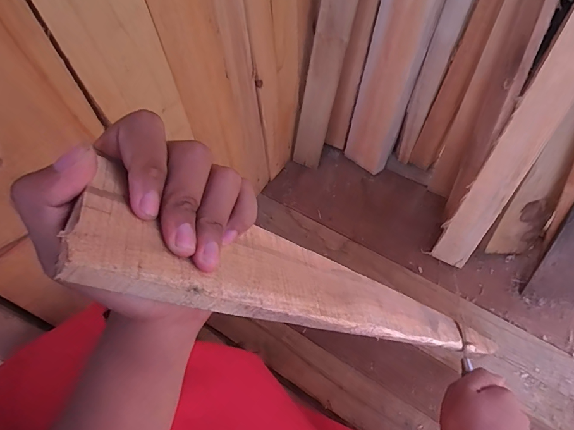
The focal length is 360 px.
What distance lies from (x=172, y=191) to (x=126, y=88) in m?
0.244

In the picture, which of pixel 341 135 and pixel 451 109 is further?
pixel 341 135

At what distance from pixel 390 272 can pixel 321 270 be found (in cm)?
41.7

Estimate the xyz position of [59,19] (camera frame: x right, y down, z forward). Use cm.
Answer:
(-18.1, -15.5, 28.8)

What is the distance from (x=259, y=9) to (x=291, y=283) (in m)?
0.422

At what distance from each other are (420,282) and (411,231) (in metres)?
0.100

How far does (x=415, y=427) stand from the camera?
50.4cm

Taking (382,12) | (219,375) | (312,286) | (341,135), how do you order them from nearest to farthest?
(312,286), (219,375), (382,12), (341,135)

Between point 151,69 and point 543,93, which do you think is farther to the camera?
point 543,93

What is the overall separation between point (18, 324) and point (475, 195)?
0.620 meters

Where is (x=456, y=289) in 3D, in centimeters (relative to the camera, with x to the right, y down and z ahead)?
(29.0, 12.8, 62.2)

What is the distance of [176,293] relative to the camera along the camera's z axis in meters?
0.169

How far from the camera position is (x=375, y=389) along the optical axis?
53.0cm

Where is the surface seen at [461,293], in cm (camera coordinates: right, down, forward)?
(29.8, 13.3, 62.1)

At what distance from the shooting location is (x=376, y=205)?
72.5 centimetres

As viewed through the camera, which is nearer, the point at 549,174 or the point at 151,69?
the point at 151,69

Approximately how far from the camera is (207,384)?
354 mm

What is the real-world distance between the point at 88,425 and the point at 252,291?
0.410ft

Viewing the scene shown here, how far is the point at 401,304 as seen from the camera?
13.98 inches

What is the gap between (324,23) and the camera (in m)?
0.597

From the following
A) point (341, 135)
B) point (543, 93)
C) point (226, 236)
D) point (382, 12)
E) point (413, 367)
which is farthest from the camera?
point (341, 135)

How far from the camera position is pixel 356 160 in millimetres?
776

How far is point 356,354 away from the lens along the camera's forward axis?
56.1 centimetres
